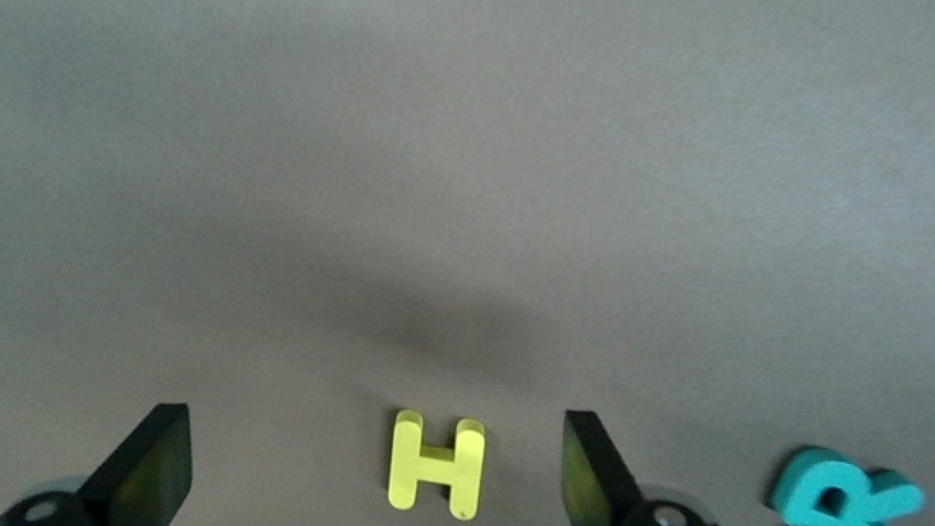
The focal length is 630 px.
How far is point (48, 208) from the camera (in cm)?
21.5
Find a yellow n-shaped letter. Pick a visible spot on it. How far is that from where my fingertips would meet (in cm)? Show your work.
Where the fingertips would meet: pixel (378, 440), depth ~ 16.4 cm
Yellow n-shaped letter: pixel (418, 463), depth ~ 20.0 cm
Forward = object depth - fingertip depth = 20.0 - 16.4 = 3.6 cm
Right of the fingertips ~ 1.1 cm
Down from the fingertips ~ 2.1 cm
Distance = sqrt(forward**2 + right**2 + down**2) = sqrt(3.6**2 + 1.1**2 + 2.1**2) = 4.3 cm
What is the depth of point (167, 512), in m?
0.14
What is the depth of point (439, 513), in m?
0.21
